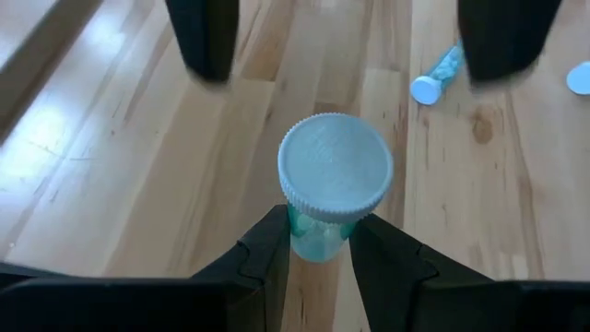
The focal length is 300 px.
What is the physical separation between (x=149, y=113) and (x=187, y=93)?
0.137ft

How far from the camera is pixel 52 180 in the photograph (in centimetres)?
26.7

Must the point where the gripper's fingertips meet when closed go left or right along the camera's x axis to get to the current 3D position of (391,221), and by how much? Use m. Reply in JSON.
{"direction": "right", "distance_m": 0.064}

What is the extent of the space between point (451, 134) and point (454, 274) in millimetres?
234

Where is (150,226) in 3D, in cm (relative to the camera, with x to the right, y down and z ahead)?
(-11.9, 4.7, 24.2)

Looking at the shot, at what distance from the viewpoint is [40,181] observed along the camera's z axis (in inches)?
10.50

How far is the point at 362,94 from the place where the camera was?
0.289 metres

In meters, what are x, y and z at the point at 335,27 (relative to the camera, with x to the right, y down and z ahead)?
(0.043, -0.158, 0.333)

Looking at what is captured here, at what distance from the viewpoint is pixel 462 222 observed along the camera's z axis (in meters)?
0.229

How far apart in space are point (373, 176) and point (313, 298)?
172 millimetres

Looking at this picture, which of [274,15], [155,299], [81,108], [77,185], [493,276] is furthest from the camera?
[274,15]

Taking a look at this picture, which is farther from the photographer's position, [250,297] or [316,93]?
[316,93]

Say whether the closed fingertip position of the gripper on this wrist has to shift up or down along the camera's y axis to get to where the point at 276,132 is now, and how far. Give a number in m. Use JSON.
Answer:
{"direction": "up", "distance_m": 0.052}

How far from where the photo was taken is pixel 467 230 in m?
0.226

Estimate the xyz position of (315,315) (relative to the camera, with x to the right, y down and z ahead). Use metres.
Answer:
(0.013, 0.102, 0.207)

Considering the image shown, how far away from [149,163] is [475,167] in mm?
283

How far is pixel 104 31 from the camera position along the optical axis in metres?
0.353

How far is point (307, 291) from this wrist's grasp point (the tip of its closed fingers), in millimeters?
125

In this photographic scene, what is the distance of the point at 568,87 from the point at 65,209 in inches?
18.40

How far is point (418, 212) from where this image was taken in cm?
23.5

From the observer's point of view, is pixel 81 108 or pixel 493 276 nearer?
pixel 493 276

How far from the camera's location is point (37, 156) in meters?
0.279

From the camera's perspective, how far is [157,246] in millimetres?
235

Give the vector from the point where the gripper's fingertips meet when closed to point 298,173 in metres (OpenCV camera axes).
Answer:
(-0.010, -0.018, -0.043)

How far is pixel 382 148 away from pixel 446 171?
208 millimetres

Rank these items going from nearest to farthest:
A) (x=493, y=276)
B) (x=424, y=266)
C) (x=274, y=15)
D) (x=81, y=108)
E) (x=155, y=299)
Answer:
1. (x=155, y=299)
2. (x=424, y=266)
3. (x=493, y=276)
4. (x=81, y=108)
5. (x=274, y=15)

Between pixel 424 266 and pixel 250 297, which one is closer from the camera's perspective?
pixel 250 297
